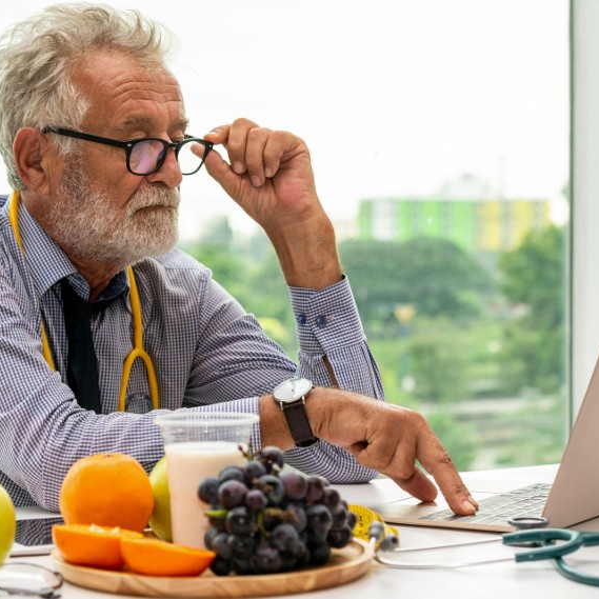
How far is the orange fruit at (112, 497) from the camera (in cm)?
110.0
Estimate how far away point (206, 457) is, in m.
1.030
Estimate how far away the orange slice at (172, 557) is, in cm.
94.8
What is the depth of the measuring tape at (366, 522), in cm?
124.7
